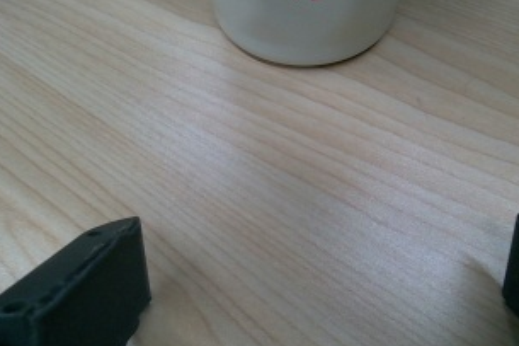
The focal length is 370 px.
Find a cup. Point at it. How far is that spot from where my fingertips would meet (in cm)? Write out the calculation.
Where the fingertips would meet: pixel (323, 222), depth ~ 11.2 cm
Cup: pixel (300, 31), depth ~ 12.1 cm
Forward = object depth - fingertip depth = 12.1 - 11.2 = 0.9 cm
Right of the fingertips ~ -0.7 cm
Down from the fingertips ~ -6.2 cm
Total distance = sqrt(forward**2 + right**2 + down**2) = sqrt(0.9**2 + (-0.7)**2 + (-6.2)**2) = 6.3 cm
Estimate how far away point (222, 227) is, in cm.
10.6
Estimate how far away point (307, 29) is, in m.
0.120
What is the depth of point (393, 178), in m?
0.113
